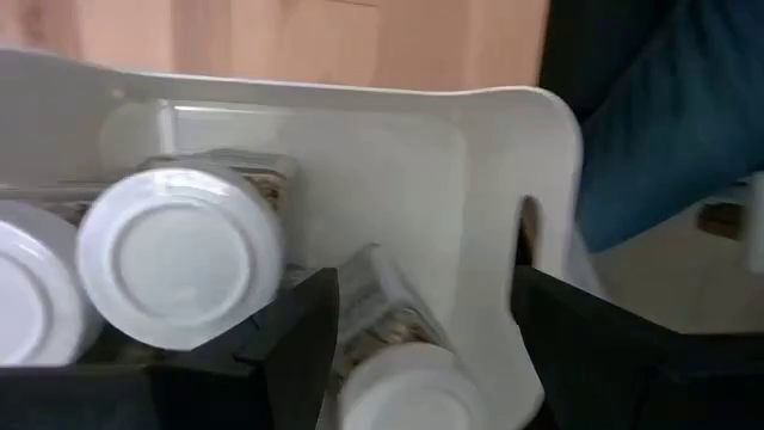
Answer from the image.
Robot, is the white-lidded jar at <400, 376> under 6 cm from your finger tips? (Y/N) Y
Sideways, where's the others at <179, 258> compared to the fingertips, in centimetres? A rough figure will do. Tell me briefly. Best guess: 6 cm to the left.
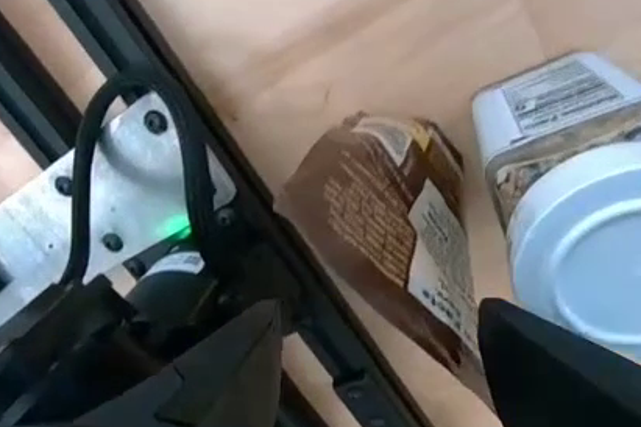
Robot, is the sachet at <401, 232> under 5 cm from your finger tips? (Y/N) Y
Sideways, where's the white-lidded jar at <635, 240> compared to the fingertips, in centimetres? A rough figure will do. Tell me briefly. Best guess: 5 cm to the right.
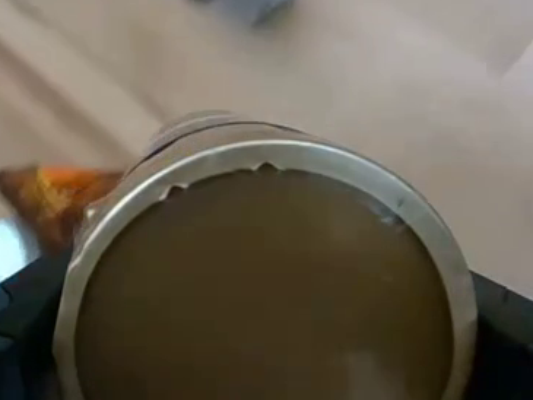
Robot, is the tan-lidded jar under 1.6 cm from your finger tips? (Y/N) N
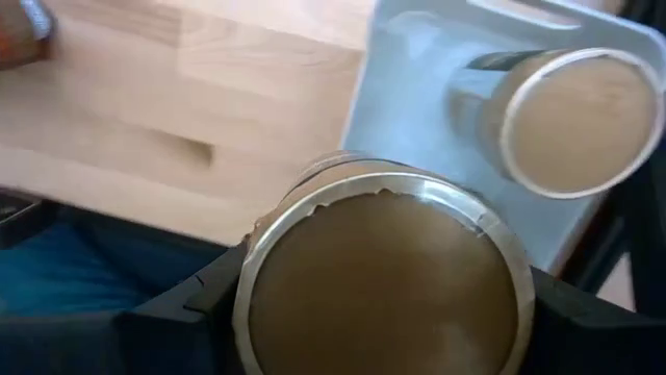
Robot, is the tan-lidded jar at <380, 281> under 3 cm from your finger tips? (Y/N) N
